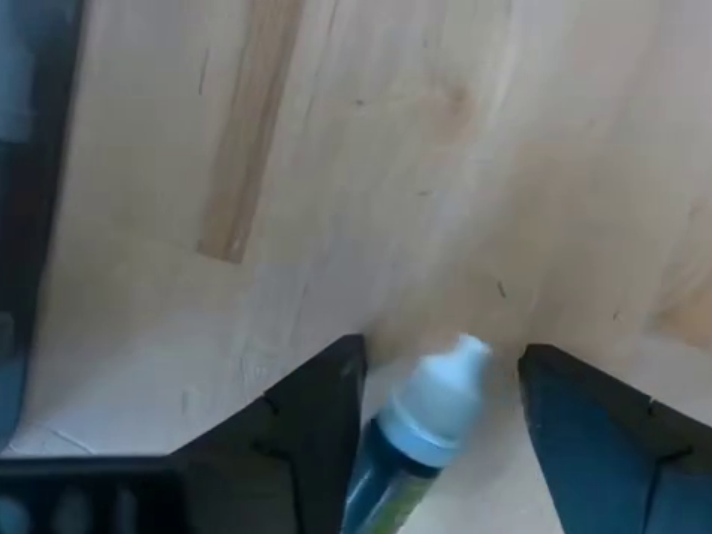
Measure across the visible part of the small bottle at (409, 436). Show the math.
Actual span ≈ 1.8 cm
Edges: (380, 413), (446, 465)
Apparent span = √((446 − 380)² + (465 − 413)²) = 84 px
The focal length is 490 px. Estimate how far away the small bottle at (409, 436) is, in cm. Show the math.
Distance from the camera = focal length × actual span ÷ apparent span = 490 × 1.8 ÷ 84 = 10.5 cm
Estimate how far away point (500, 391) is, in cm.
11.2
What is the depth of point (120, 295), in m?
0.111
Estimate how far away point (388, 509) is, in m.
0.105
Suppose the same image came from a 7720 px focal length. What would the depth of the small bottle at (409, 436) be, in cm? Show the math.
Distance from the camera = focal length × actual span ÷ apparent span = 7720 × 1.8 ÷ 84 = 165.4 cm
